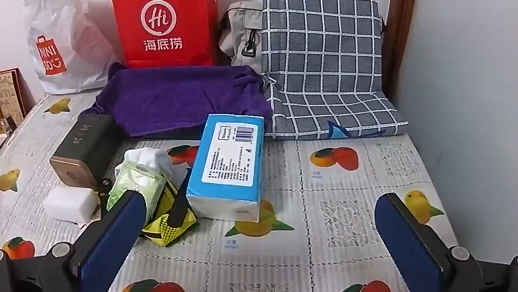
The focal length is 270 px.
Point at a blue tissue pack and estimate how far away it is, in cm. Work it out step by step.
Pixel: (225, 178)
Opposite edges: (193, 165), (260, 169)
Size in the image = √((260 - 193)² + (169 - 165)²) = 67 px
Actual size ≈ 8.9 cm
Distance = focal length · actual size / size in the image = 270 · 8.9 / 67 = 35.9 cm
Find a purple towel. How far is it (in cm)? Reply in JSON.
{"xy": [164, 101], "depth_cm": 55.0}
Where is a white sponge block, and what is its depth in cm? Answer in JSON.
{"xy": [67, 204], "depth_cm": 29.5}
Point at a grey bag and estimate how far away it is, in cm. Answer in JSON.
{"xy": [239, 42], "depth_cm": 60.4}
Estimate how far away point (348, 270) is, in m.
0.28
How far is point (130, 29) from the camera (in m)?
0.55
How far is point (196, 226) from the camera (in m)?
0.33
